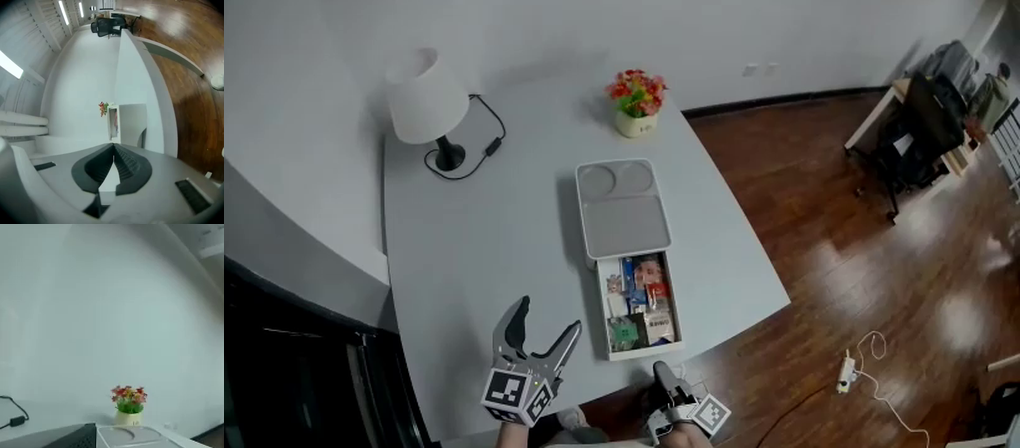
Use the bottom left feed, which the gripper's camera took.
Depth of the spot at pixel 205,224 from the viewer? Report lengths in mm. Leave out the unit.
1555
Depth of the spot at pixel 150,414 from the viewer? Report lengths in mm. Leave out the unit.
1464
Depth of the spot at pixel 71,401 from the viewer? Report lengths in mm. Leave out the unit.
1114
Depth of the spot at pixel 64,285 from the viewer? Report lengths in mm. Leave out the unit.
1115
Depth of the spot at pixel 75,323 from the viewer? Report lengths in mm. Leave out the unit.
1153
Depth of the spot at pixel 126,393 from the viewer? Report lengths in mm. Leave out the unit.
695
